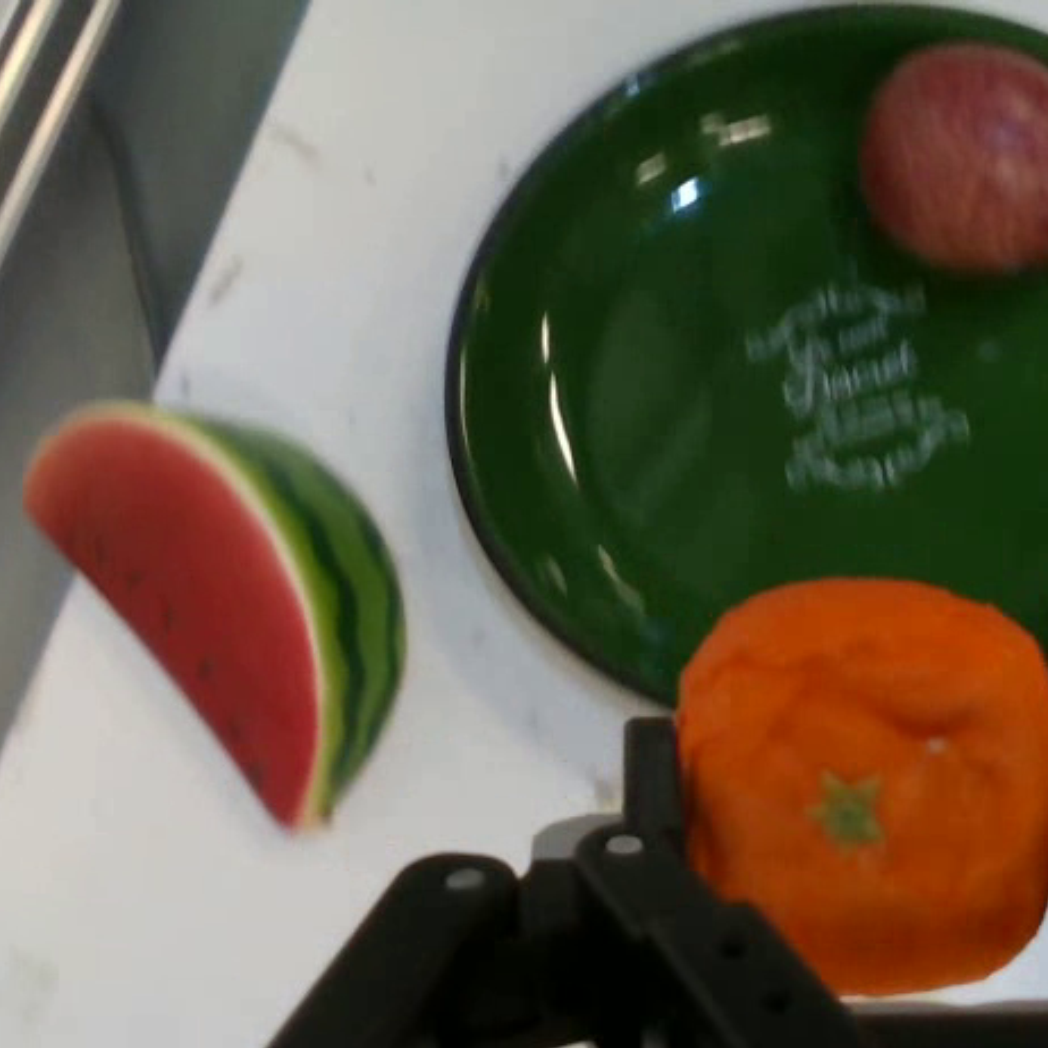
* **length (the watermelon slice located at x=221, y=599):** 12.3 cm
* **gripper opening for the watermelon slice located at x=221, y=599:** 7.5 cm
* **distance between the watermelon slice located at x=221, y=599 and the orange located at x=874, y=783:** 26.4 cm
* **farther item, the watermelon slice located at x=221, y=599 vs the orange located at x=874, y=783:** The watermelon slice
